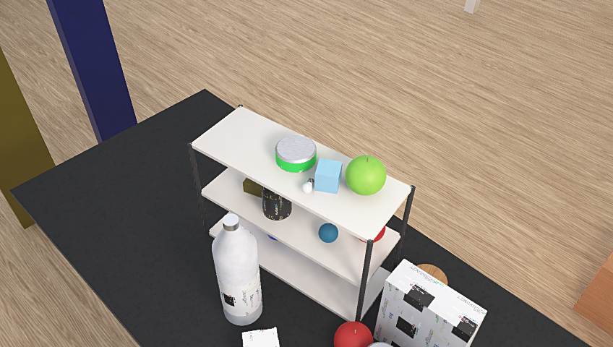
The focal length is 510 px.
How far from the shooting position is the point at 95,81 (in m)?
2.338

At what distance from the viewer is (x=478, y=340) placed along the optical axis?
1.114 m

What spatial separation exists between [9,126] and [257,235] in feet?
4.361

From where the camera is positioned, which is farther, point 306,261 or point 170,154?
point 170,154

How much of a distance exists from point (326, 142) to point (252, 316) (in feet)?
5.723

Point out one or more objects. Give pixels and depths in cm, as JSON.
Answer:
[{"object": "cube", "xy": [328, 176], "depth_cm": 96.8}, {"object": "ball", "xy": [328, 233], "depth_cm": 107.1}, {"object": "bulb", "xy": [307, 186], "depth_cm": 98.4}, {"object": "can", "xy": [296, 154], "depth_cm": 102.5}]

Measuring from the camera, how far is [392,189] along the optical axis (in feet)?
3.310

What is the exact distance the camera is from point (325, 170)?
979 millimetres

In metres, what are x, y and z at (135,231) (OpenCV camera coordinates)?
(-0.440, 0.150, 1.316)

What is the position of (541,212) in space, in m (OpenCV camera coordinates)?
(1.125, 0.185, 2.444)

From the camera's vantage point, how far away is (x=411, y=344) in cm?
102.4

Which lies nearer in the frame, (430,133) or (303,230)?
(303,230)

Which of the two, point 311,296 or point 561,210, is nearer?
point 311,296

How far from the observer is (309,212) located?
1.160 m

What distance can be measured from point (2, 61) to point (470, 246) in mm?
2040

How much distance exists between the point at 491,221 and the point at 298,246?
158.0 cm

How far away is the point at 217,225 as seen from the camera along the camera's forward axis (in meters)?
1.324

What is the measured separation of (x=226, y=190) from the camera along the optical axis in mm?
1206
